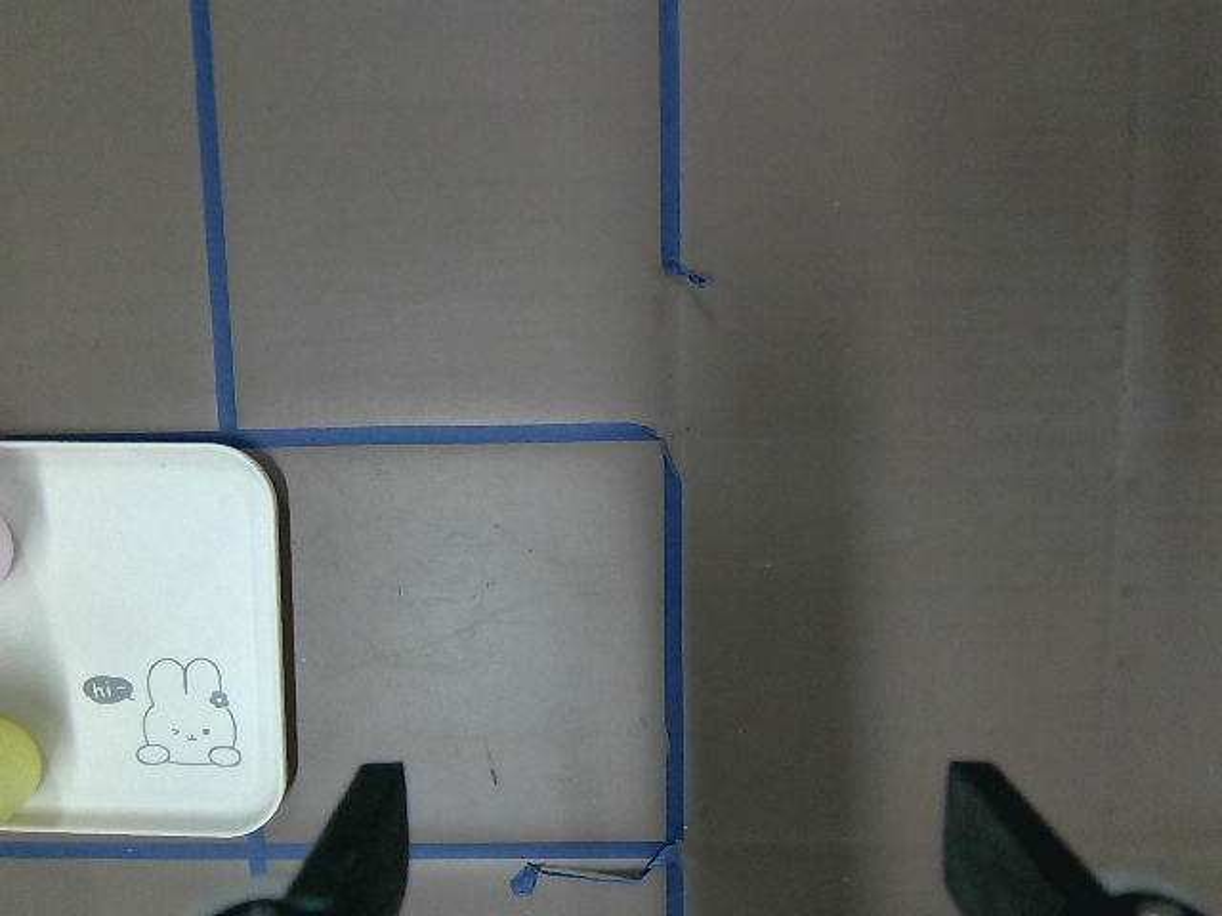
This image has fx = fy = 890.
Query: What would you say the width of the small long-eared drawing located at (188,720) is?
Result: 1.8 in
Query: Can you tell how far the small long-eared drawing located at (188,720) is from the camera?
Result: 19.5 in
